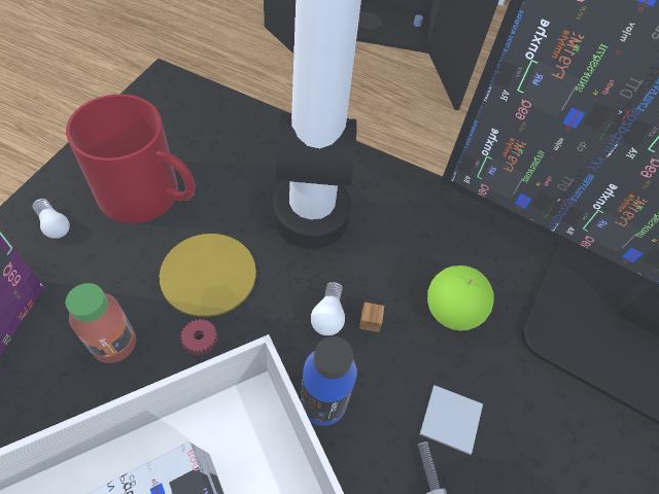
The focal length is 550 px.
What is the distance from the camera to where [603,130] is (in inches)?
16.84

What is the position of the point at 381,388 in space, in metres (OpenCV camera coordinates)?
(0.051, 0.138, 0.534)

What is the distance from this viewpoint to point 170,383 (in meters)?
0.448

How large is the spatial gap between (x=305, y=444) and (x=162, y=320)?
195 millimetres

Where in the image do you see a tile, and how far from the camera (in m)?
(451, 420), 0.518 m

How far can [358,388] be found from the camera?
53.3 cm

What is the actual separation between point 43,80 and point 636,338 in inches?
63.90

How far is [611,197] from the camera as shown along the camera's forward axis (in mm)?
469

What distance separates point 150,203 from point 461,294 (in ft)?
1.120

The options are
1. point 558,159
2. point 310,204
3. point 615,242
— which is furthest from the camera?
point 310,204

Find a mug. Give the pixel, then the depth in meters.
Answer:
(133, 175), 0.552 meters

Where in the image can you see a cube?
(372, 317)

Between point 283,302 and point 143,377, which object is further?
point 283,302

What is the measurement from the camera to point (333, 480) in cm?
41.6

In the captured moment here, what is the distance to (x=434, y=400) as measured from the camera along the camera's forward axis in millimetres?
527

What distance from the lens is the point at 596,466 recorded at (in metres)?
0.508

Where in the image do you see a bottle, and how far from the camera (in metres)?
[327,381], 0.427 metres

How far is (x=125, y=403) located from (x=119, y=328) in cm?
7.9

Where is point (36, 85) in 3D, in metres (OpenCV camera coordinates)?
(-0.824, -0.453, 1.569)

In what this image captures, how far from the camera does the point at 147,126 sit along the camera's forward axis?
0.603 meters

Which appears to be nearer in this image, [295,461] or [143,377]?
[295,461]
